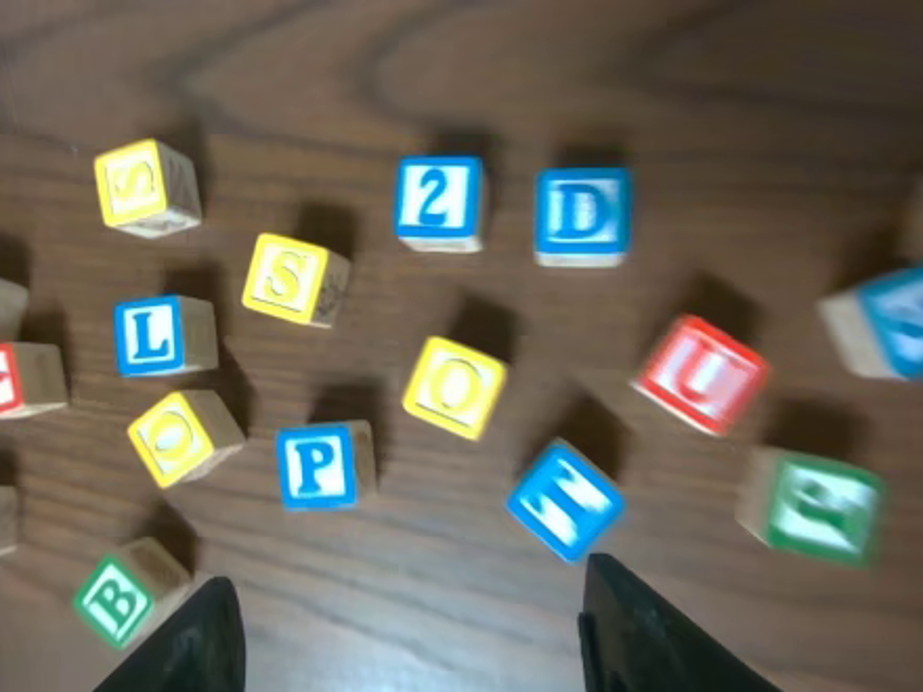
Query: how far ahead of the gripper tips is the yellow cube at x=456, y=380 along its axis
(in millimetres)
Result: The yellow cube at x=456, y=380: 151 mm.
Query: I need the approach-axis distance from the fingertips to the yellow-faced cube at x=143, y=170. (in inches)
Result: 8.4 in.
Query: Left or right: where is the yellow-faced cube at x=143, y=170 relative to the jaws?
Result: That's left.
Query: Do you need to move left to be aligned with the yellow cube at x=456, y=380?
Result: nope
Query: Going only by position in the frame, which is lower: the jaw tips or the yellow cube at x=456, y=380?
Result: The jaw tips are lower in the frame.
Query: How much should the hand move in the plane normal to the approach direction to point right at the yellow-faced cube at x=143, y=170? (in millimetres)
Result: Move the gripper 103 mm left and 32 mm up.
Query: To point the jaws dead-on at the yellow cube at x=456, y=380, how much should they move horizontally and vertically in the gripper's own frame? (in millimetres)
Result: To center the yellow cube at x=456, y=380 on the tool axis, the gripper moves 22 mm right and 33 mm down.
